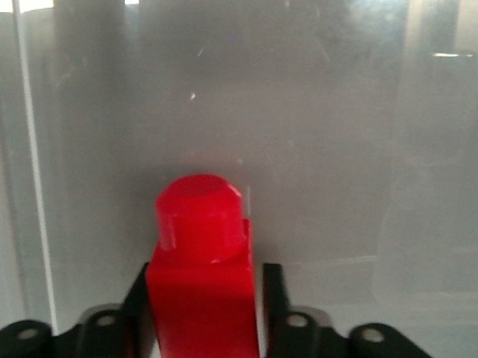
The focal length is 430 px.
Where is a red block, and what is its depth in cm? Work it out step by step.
Position in the image: (200, 216)
Edges: (146, 277), (253, 270)
Size in the image = √((253 - 146)² + (277 - 270)²) = 107 px
Real size ≈ 3.0 cm
Distance from the camera = focal length × real size / size in the image = 430 × 3.0 / 107 = 12.1 cm
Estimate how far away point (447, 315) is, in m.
0.158
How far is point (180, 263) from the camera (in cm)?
12.1
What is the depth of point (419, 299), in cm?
15.7
